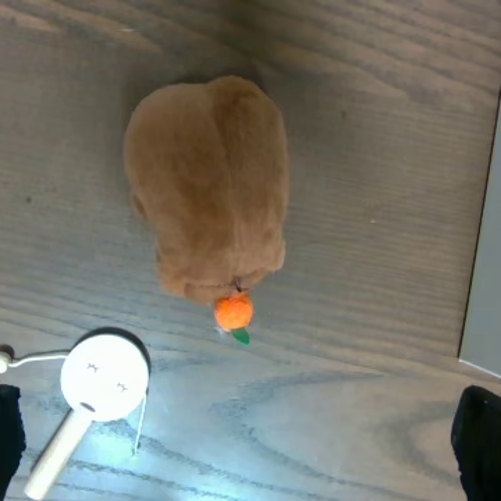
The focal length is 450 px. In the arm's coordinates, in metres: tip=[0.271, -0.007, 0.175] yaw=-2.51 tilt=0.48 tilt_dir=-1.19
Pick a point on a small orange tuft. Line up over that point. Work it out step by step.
Small orange tuft: at (235, 305)
Going straight down, the gripper lands at: (189, 308)
Gap right in the picture ~ 0.021 m
Gap up in the picture ~ 0.007 m
Picture right, in the arm's axes = (cos(yaw), sin(yaw)) = (cos(-2.51), sin(-2.51)) = (-0.807, -0.590)
Picture up, in the arm's axes = (-sin(yaw), cos(yaw)) = (0.590, -0.807)
Move = gap right * picture right + gap up * picture up = 0.021 * (-0.807, -0.590) + 0.007 * (0.590, -0.807) = (-0.013, -0.018) m
Target = tip + move = (0.271, -0.007) + (-0.013, -0.018) = (0.258, -0.025) m
Distance to move = sqrt((-0.013)**2 + (-0.018)**2) = 0.022 m
Lined up to begin with (within 0.02 m)? 0.022 >= 0.02, so no
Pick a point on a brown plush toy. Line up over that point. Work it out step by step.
Brown plush toy: at (205, 144)
Going straight down, the gripper lands at: (189, 308)
Gap right in the picture ~ 0.001 m
Gap up in the picture ~ 0.081 m
Picture right, in the arm's axes = (cos(yaw), sin(yaw)) = (cos(-2.51), sin(-2.51)) = (-0.807, -0.590)
Picture up, in the arm's axes = (-sin(yaw), cos(yaw)) = (0.590, -0.807)
Move = gap right * picture right + gap up * picture up = 0.001 * (-0.807, -0.590) + 0.081 * (0.590, -0.807) = (0.047, -0.066) m
Target = tip + move = (0.271, -0.007) + (0.047, -0.066) = (0.318, -0.073) m
Distance to move = sqrt(0.047**2 + (-0.066)**2) = 0.081 m
Lined up to begin with (within 0.02 m)? 0.081 >= 0.02, so no
